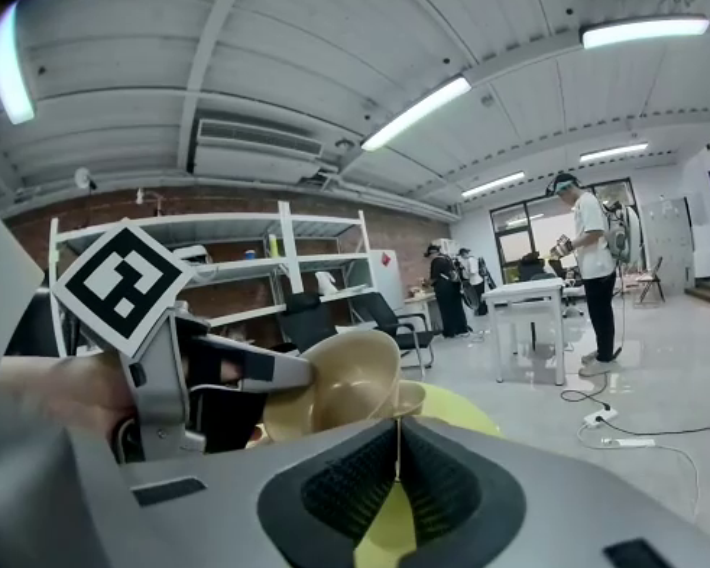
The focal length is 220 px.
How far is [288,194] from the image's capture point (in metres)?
2.956

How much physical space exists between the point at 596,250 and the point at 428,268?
3.731 metres

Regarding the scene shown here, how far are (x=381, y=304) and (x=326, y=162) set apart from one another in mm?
2228

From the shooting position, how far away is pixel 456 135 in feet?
8.671

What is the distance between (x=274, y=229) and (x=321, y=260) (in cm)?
63.9

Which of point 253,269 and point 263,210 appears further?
point 263,210

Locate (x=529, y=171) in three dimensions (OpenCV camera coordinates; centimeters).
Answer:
(349.1, -250.4, 346.9)

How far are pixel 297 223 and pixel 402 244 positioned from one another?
8.077ft

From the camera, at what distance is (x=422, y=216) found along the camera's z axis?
16.152ft

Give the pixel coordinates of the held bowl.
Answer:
(344, 370)

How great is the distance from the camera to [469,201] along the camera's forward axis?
492.5 centimetres

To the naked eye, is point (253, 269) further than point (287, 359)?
Yes

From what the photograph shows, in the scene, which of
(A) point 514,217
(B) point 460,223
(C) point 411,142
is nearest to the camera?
(C) point 411,142

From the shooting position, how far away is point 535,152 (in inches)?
101.09

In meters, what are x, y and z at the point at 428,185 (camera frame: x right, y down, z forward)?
(1.418, -2.024, 4.120)

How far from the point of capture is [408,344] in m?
1.961

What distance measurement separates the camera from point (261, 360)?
0.152 meters

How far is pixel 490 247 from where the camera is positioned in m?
4.601
